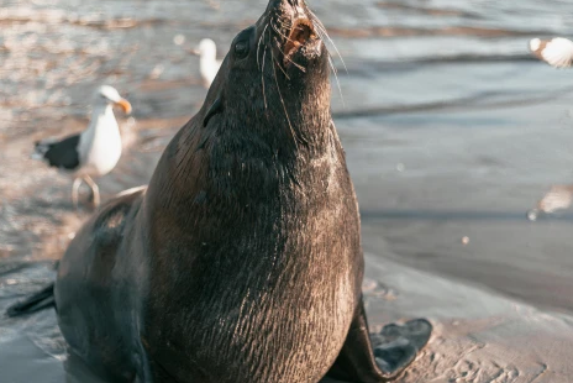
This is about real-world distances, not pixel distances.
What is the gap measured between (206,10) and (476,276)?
819 centimetres

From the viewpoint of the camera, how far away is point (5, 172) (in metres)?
7.75

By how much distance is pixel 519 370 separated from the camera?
4.46 m

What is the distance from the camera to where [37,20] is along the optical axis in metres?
12.5

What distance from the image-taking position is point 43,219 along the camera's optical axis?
6974 mm

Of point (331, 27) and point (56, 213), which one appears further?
point (331, 27)

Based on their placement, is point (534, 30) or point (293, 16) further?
point (534, 30)

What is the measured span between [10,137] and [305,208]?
5332 millimetres

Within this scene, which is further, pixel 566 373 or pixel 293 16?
pixel 566 373

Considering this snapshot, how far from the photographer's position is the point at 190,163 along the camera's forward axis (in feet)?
12.5

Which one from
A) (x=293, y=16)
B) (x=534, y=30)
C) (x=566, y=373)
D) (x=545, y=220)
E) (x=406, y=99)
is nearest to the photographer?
(x=293, y=16)

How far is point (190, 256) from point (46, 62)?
24.6ft

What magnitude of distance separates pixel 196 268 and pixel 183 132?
541 millimetres

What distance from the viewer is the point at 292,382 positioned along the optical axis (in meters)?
3.89

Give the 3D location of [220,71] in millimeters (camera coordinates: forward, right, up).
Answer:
(3843, -232, 423)

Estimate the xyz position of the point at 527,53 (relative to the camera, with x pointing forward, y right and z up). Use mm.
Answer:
(11182, 2457, 1402)

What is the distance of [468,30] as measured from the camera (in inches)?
480

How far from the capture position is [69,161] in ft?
23.8

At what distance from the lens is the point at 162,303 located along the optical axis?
3825 mm

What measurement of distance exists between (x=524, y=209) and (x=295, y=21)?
342 cm

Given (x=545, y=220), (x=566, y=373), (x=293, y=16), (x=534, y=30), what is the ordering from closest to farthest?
(x=293, y=16) < (x=566, y=373) < (x=545, y=220) < (x=534, y=30)

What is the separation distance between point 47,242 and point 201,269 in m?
3.01

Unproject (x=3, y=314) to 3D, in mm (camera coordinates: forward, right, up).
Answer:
(5268, -1362, -590)
